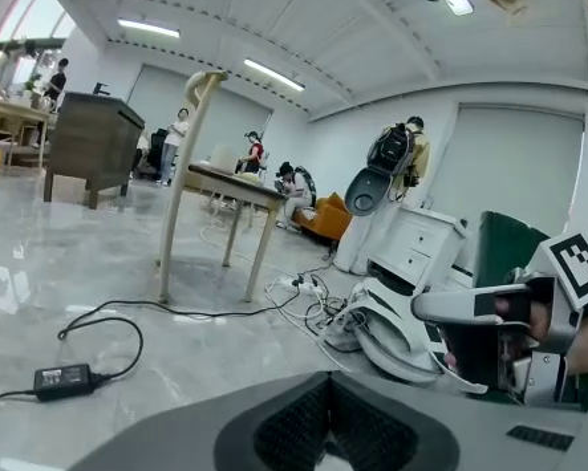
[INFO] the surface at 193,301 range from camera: 0.64 m
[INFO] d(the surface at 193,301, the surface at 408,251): 1.70 m
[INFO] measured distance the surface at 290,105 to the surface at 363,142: 2.82 m
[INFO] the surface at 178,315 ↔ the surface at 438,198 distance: 2.69 m
